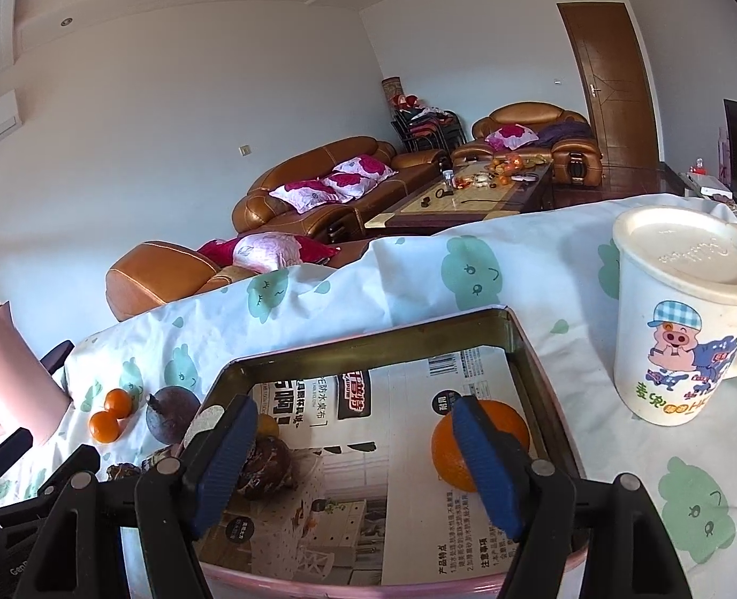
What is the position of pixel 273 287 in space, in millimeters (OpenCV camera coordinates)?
(-84, -11, 286)

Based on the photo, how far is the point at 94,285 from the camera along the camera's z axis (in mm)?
1694

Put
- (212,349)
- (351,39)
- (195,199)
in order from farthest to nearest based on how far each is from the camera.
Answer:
(351,39), (195,199), (212,349)

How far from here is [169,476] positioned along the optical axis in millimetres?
60

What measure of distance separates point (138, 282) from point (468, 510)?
1.327 metres

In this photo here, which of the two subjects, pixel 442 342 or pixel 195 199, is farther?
pixel 195 199

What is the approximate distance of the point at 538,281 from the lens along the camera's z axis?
8.38 inches

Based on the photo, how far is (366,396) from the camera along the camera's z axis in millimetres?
213

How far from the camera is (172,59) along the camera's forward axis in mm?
1828

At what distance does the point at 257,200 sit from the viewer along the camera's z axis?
2397 mm

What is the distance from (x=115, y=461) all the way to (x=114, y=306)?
1.796 metres

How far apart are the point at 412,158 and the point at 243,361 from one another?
3.436 m

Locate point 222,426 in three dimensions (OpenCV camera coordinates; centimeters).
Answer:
(-4.1, 3.6, 8.2)

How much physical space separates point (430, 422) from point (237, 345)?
179mm

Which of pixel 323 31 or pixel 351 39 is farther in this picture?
pixel 351 39

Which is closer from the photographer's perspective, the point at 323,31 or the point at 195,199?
the point at 195,199

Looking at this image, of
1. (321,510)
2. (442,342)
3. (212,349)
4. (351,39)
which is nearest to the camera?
(321,510)

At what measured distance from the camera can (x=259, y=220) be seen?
234.4cm

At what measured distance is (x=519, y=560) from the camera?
0.042 meters

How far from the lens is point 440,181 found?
198.4cm

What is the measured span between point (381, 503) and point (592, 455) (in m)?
0.115

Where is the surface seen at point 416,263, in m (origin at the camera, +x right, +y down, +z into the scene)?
(0.036, -0.028, 0.247)

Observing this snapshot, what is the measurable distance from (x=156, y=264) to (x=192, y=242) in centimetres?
131.3
